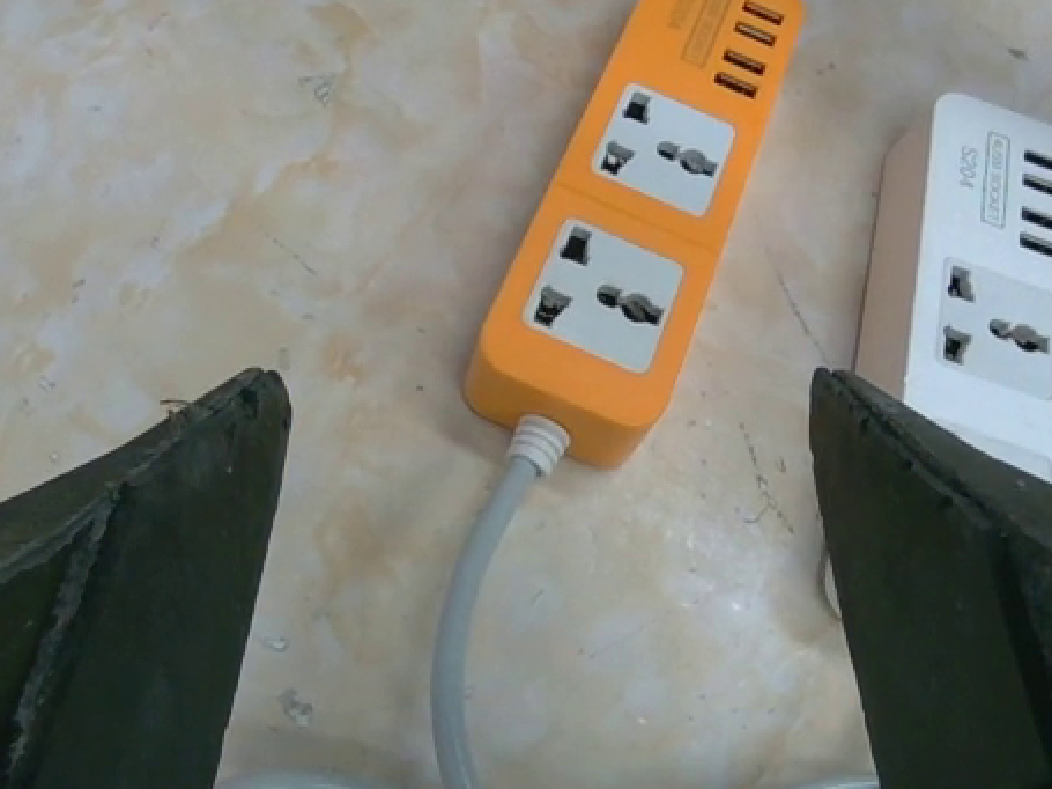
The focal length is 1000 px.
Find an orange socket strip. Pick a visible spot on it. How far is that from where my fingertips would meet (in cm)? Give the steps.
Where the fingertips would meet: at (545, 396), depth ≈ 14.9 cm
Orange socket strip: at (588, 329), depth ≈ 24.6 cm
Ahead = object depth - fingertip depth = 24.6 - 14.9 = 9.7 cm
Right of the fingertips ≈ 1.0 cm
Down from the fingertips ≈ -0.4 cm
Total distance = √(ahead² + right² + down²) = √(9.7² + 1.0² + (-0.4)²) = 9.8 cm
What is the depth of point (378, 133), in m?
0.299
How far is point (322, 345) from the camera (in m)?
0.267
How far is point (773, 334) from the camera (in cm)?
29.2
